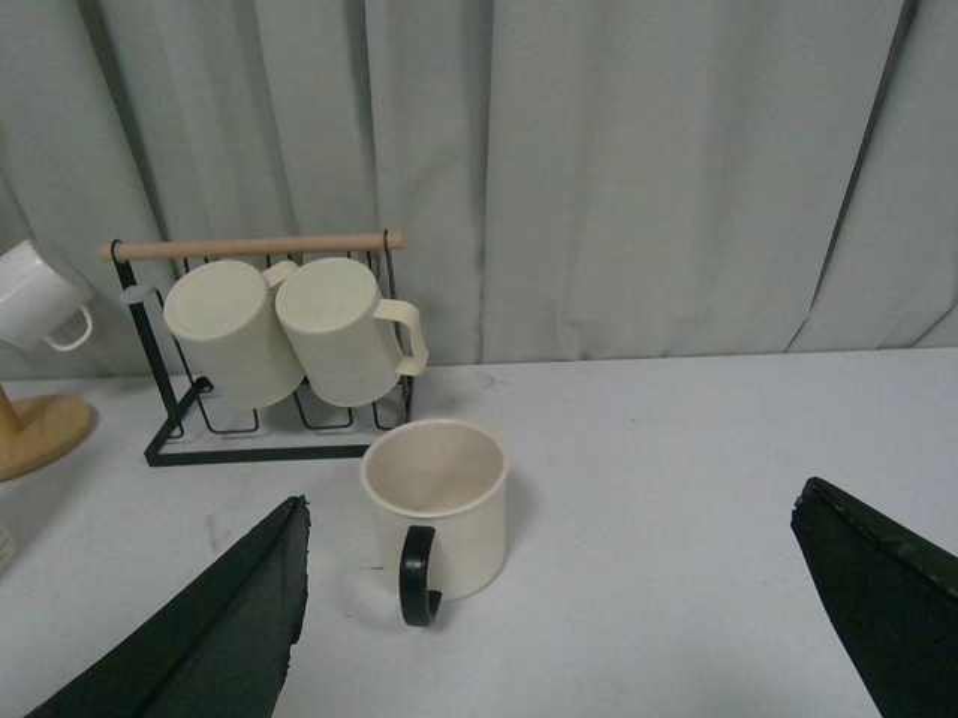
The cup at (434, 471) left of the gripper? Write 1 for yes and 0 for no.

1

Fingertips to the small white mug at (334, 313): how far?

around 34.1 centimetres

How far into the scene is the cup at (434, 471), counting from the camera?

around 44.0 centimetres

